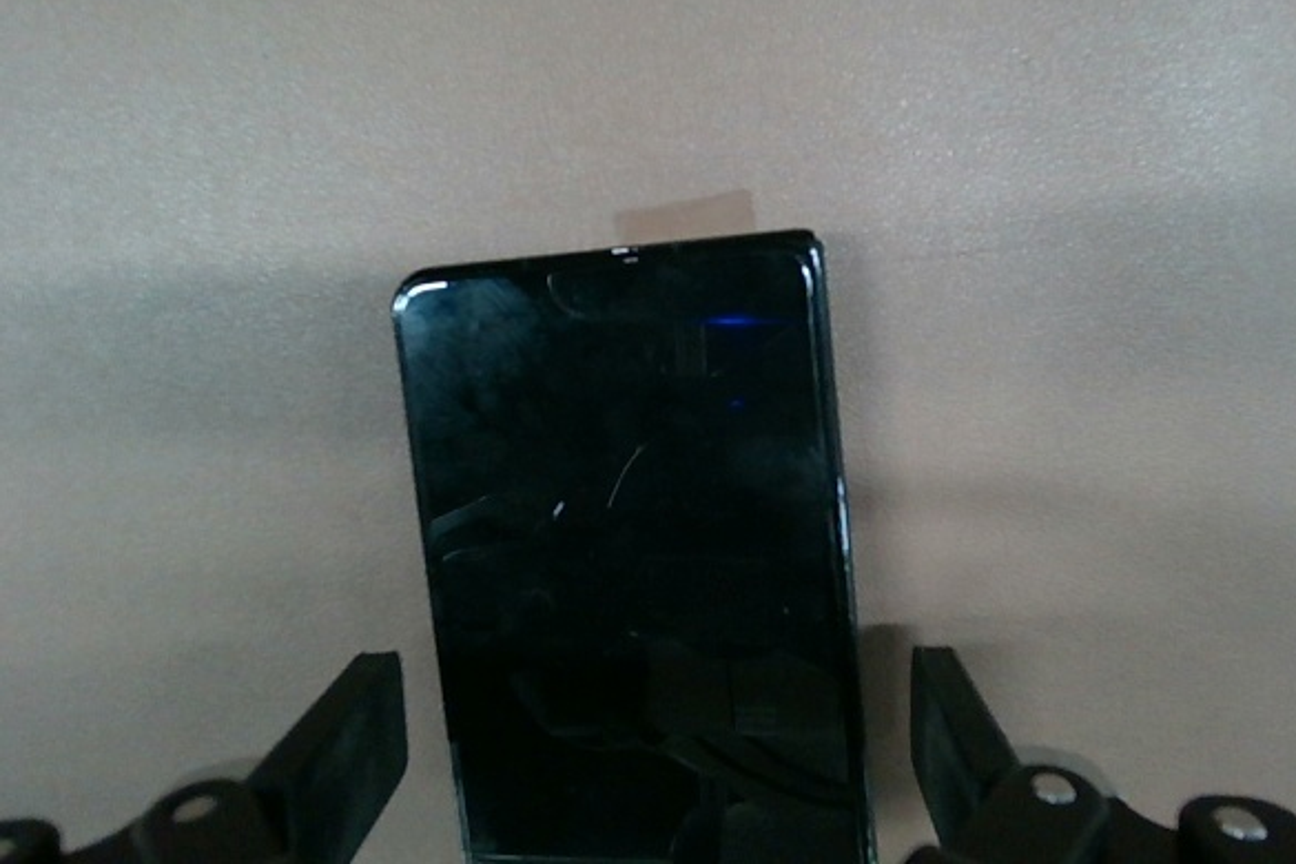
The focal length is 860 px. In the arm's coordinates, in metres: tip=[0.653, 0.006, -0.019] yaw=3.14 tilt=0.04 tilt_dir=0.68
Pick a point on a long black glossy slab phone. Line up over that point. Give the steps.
Long black glossy slab phone: pixel (623, 408)
Spot straight below the gripper: (662, 666)
Gap right in the picture ≈ -0.003 m
Gap up in the picture ≈ 0.054 m
Picture right, in the arm's axes = (cos(yaw), sin(yaw)) = (cos(3.14), sin(3.14)) = (-1.000, 0.002)
Picture up, in the arm's axes = (-sin(yaw), cos(yaw)) = (-0.002, -1.000)
Move = gap right × picture right + gap up × picture up = -0.003 × (-1.000, 0.002) + 0.054 × (-0.002, -1.000) = (0.003, -0.054) m
Target = tip + move = (0.653, 0.006) + (0.003, -0.054) = (0.656, -0.048) m
Length of the move = √(0.003² + (-0.054)²) = 0.054 m
Lined up before moving (within 0.02 m)? 0.054 ≥ 0.02, so no
